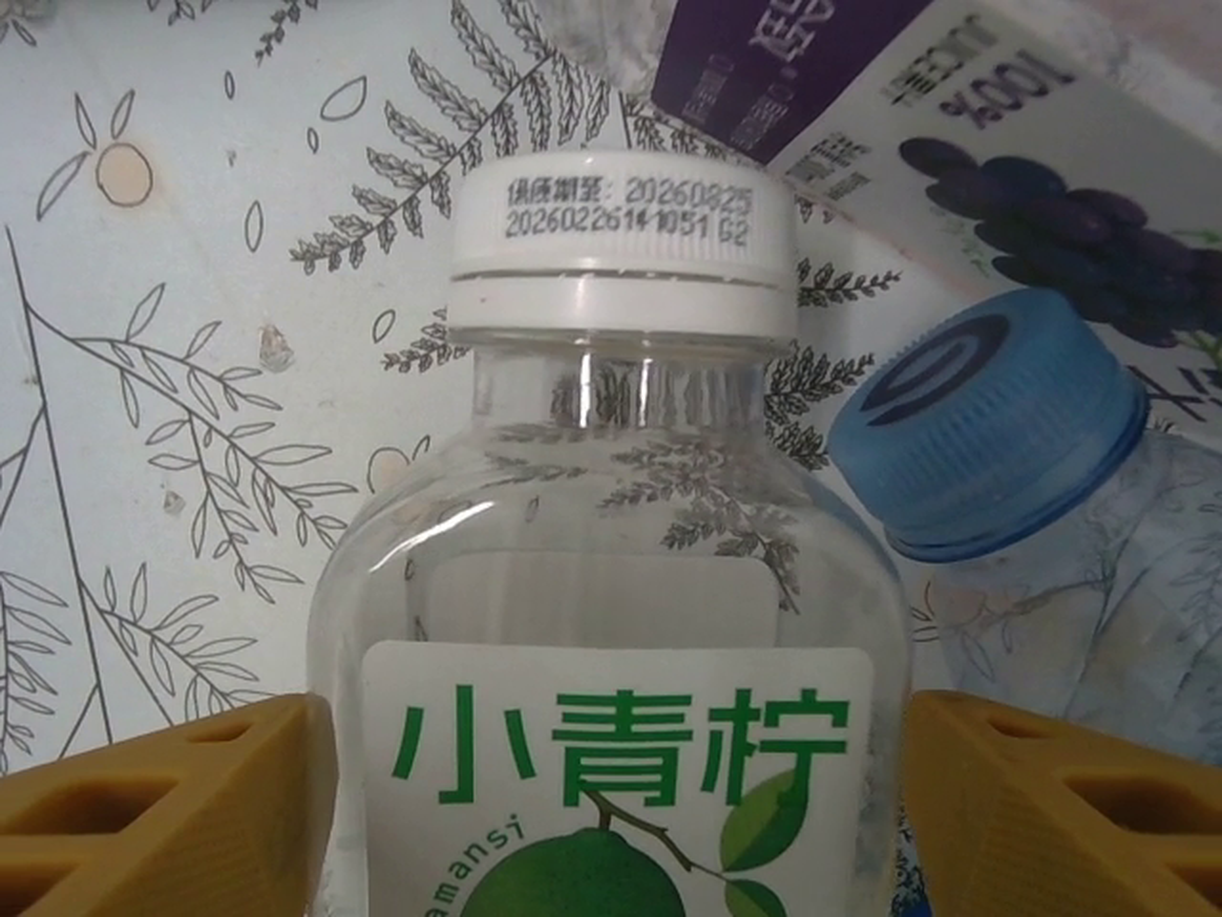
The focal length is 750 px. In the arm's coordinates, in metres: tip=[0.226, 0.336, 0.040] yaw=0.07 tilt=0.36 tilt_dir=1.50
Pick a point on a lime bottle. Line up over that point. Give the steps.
Lime bottle: pixel (611, 574)
Where the gripper would land: (617, 731)
Error right in the image ≈ -0.002 m
Error up in the image ≈ 0.026 m
Image right, in the arm's axes = (cos(yaw), sin(yaw)) = (cos(0.07), sin(0.07)) = (0.998, 0.070)
Image up, in the arm's axes = (-sin(yaw), cos(yaw)) = (-0.070, 0.998)
Move = error right × image right + error up × image up = -0.002 × (0.998, 0.070) + 0.026 × (-0.070, 0.998) = (-0.004, 0.026) m
Target = tip + move = (0.226, 0.336) + (-0.004, 0.026) = (0.222, 0.362) m
Distance to move = √((-0.004)² + 0.026²) = 0.026 m
Lined up before the move (within 0.02 m)? 0.026 ≥ 0.02, so no
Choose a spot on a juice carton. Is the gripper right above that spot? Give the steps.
Juice carton: pixel (993, 134)
Where the gripper would land: (617, 731)
Error right in the image ≈ 0.034 m
Error up in the image ≈ 0.067 m
Image right, in the arm's axes = (cos(yaw), sin(yaw)) = (cos(0.07), sin(0.07)) = (0.998, 0.070)
Image up, in the arm's axes = (-sin(yaw), cos(yaw)) = (-0.070, 0.998)
Move = error right × image right + error up × image up = 0.034 × (0.998, 0.070) + 0.067 × (-0.070, 0.998) = (0.029, 0.069) m
Target = tip + move = (0.226, 0.336) + (0.029, 0.069) = (0.255, 0.405) m
Distance to move = √(0.029² + 0.069²) = 0.075 m
Lined up (within 0.02 m)? 0.075 ≥ 0.02, so no
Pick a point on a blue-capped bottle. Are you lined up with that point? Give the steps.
Blue-capped bottle: pixel (993, 440)
Where the gripper would land: (617, 731)
Error right in the image ≈ 0.039 m
Error up in the image ≈ 0.037 m
Image right, in the arm's axes = (cos(yaw), sin(yaw)) = (cos(0.07), sin(0.07)) = (0.998, 0.070)
Image up, in the arm's axes = (-sin(yaw), cos(yaw)) = (-0.070, 0.998)
Move = error right × image right + error up × image up = 0.039 × (0.998, 0.070) + 0.037 × (-0.070, 0.998) = (0.036, 0.040) m
Target = tip + move = (0.226, 0.336) + (0.036, 0.040) = (0.262, 0.376) m
Distance to move = √(0.036² + 0.040²) = 0.054 m
Lined up (within 0.02 m)? 0.054 ≥ 0.02, so no
